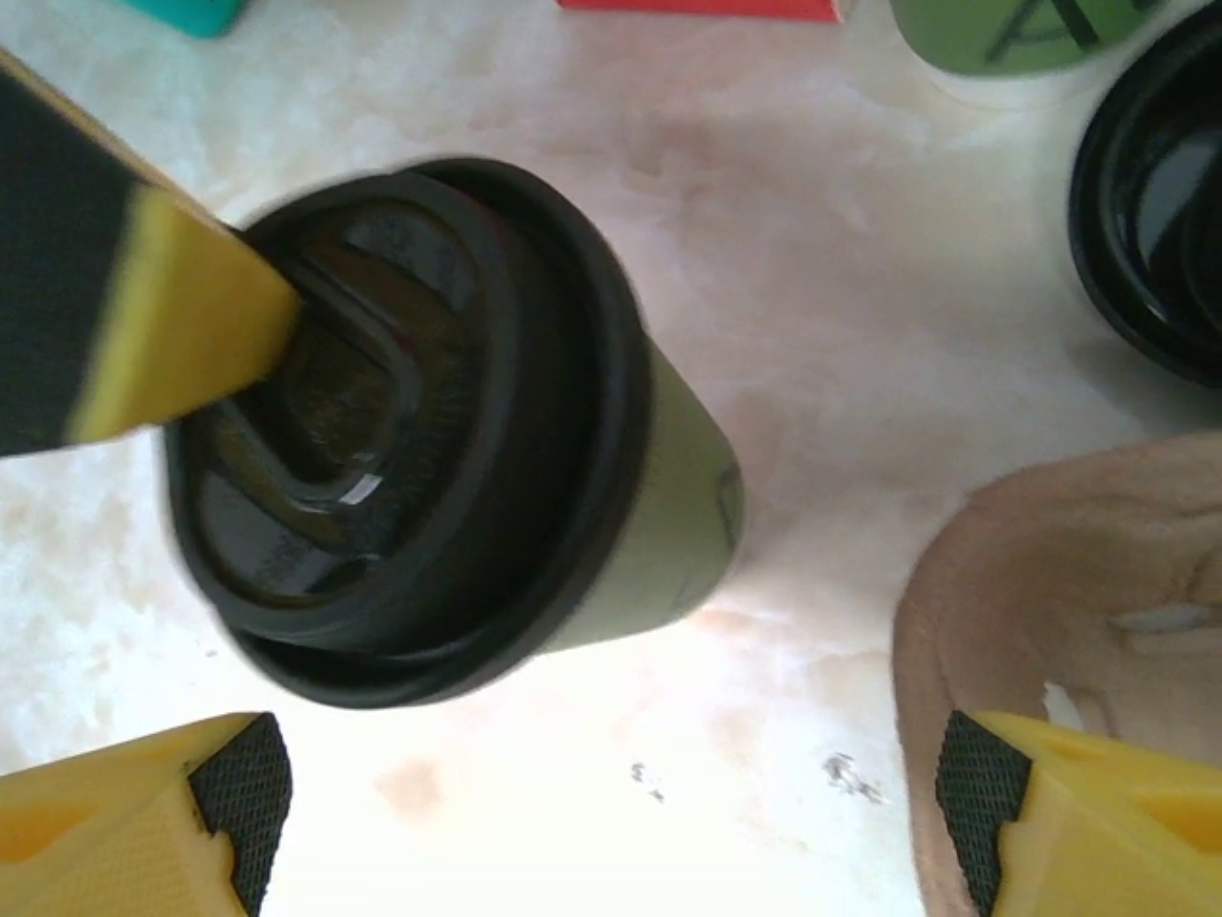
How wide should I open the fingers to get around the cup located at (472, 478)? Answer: Roughly 8.2 cm.
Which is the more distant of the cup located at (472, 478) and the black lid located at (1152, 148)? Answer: The black lid is farther.
